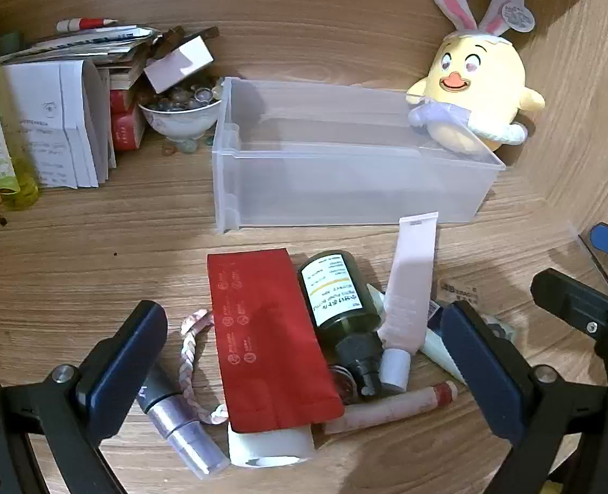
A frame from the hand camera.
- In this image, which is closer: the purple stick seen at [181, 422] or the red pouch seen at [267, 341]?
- the purple stick
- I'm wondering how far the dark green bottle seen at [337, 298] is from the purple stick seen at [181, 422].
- 11.0 cm
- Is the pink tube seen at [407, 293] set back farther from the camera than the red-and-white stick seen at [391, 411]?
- yes
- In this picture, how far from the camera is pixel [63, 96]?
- 20.6 cm
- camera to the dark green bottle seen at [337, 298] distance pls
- 18.8 cm
